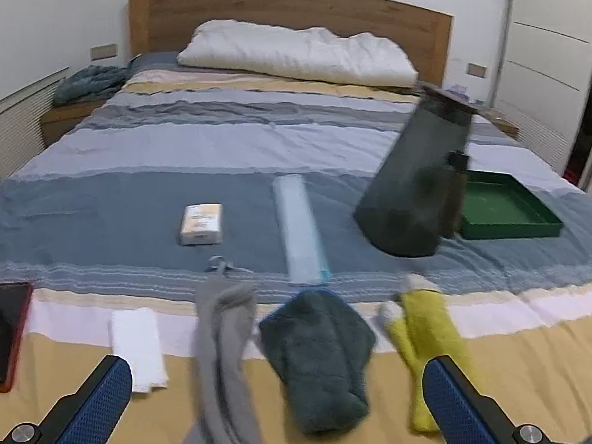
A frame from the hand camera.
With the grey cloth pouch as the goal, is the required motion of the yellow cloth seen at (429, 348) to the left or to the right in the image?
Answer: left
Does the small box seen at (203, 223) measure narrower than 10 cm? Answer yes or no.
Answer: Yes.
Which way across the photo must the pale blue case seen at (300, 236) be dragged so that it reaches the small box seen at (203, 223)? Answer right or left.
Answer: left
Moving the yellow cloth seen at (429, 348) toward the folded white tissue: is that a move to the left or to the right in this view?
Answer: left
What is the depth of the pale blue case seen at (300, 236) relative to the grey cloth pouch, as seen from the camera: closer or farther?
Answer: farther
